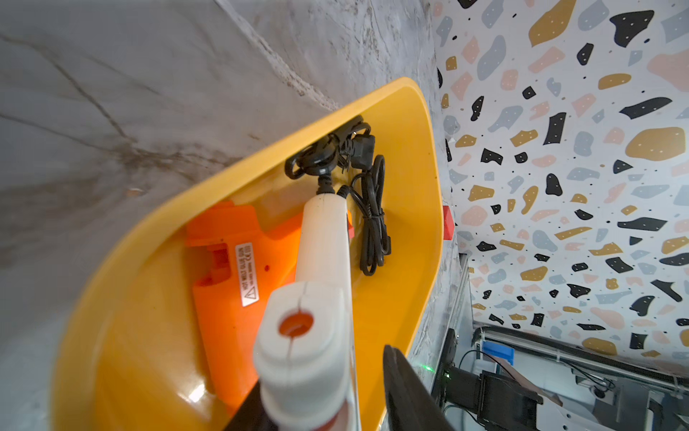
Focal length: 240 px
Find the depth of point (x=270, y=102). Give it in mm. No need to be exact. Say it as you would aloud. One hundred fifty-one millimetres.
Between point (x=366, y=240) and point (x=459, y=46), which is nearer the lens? Point (x=366, y=240).
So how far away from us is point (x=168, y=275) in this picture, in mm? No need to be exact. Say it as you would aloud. One hundred eleven millimetres.
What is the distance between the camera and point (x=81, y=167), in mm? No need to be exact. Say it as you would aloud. Eighty-nine millimetres.
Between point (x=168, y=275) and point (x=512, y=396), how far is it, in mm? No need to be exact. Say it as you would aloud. Five hundred thirty-four millimetres.
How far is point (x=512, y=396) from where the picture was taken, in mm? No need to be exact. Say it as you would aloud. Four hundred six millimetres.
